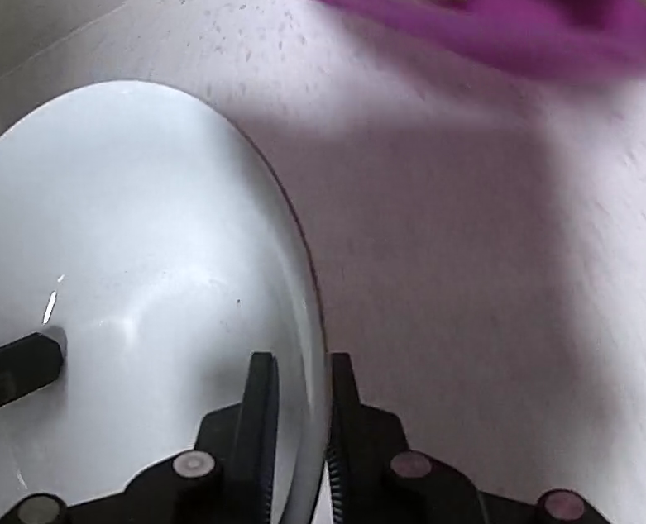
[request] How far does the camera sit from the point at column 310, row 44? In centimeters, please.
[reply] 20.5 centimeters.
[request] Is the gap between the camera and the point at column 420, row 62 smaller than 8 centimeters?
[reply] No.
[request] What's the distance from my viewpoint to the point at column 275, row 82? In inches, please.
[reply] 8.1 inches.
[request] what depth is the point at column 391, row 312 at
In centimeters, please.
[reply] 16.2 centimeters.
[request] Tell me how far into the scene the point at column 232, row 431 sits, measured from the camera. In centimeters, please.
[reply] 9.4 centimeters.
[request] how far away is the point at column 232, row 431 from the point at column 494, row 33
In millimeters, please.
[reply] 94 millimeters.
